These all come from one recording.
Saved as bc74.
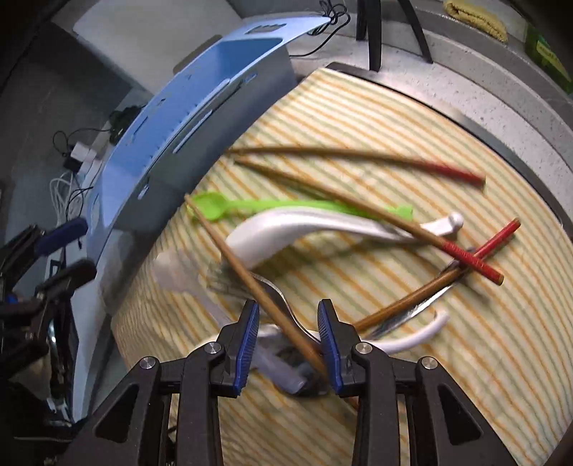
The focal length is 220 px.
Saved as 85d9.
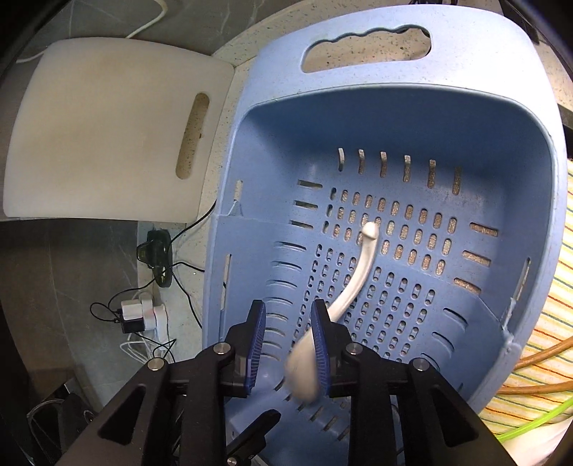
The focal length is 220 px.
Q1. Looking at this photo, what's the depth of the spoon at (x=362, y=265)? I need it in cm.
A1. 14.3 cm.

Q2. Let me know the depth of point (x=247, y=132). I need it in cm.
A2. 13.7 cm.

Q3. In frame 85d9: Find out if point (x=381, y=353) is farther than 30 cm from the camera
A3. No.

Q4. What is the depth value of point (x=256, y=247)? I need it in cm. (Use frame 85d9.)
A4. 17.7 cm.

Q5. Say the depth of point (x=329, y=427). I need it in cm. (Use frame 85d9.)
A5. 15.9 cm.

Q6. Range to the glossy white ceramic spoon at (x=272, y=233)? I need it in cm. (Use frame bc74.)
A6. 12.3 cm.

